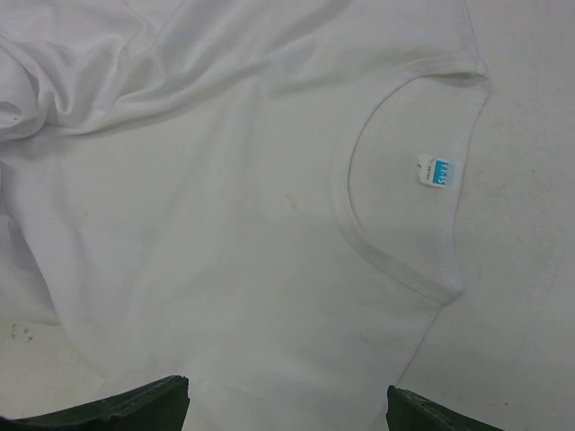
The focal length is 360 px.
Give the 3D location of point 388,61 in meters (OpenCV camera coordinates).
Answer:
(0.073, -0.108, 0.248)

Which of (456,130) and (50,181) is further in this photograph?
(50,181)

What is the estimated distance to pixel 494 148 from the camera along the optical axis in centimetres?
24.5

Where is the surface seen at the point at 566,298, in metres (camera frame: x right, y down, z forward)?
(0.198, 0.059, 0.246)

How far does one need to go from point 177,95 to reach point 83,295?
182 mm

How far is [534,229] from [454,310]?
0.079 metres

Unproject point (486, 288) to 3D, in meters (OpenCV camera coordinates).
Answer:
(0.144, 0.053, 0.252)

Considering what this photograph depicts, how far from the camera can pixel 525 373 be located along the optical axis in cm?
25.3

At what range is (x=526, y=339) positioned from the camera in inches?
9.91

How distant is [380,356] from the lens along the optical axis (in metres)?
0.264

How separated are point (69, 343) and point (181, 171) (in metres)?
0.178

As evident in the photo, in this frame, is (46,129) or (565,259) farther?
(46,129)

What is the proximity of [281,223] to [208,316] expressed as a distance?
0.307ft

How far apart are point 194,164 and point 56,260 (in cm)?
14.6

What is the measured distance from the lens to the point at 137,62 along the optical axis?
270 mm

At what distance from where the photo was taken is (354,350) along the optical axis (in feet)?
0.871

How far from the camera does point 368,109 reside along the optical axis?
9.94 inches

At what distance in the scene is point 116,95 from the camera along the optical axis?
0.899 feet

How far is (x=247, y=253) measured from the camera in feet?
0.884

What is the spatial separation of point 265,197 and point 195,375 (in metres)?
0.154

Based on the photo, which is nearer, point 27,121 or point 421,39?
point 421,39
